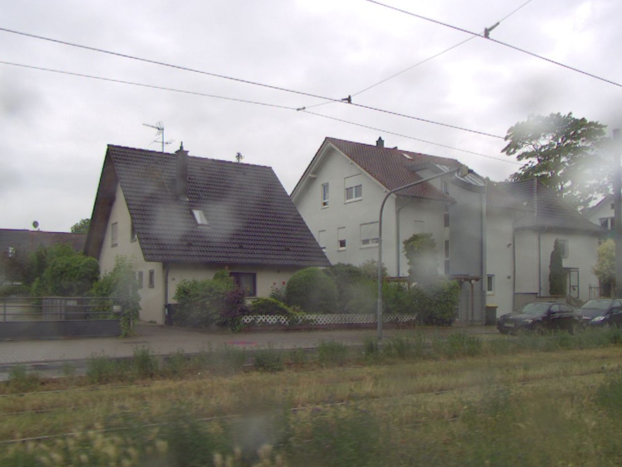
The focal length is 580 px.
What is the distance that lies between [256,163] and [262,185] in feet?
7.39

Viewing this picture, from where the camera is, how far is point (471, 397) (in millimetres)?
8120

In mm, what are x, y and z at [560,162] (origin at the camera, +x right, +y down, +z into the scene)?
(29974, -8120, 73453)

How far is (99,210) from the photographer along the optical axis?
32.4 m

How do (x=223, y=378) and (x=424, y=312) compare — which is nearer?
(x=223, y=378)

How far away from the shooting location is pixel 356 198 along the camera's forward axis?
1436 inches

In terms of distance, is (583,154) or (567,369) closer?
(567,369)

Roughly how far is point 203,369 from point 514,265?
3980 cm

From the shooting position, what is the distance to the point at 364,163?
1404 inches

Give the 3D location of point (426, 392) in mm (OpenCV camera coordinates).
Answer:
(1701, 2261, 8592)

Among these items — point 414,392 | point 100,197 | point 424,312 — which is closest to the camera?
point 414,392

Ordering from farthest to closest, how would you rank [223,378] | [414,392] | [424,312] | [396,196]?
1. [396,196]
2. [424,312]
3. [223,378]
4. [414,392]

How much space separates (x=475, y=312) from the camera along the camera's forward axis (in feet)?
114

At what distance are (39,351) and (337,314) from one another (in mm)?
13217

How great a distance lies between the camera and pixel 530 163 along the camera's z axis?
71.8 meters

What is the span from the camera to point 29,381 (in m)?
8.97

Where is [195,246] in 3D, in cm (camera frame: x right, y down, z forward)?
(-539, 58, 2656)

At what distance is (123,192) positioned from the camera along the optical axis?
27.5 metres

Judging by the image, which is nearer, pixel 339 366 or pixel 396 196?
pixel 339 366

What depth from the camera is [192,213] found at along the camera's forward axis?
2873 centimetres

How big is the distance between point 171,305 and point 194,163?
1074cm

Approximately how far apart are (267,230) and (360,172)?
866 centimetres

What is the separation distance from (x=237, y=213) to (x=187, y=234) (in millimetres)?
3813
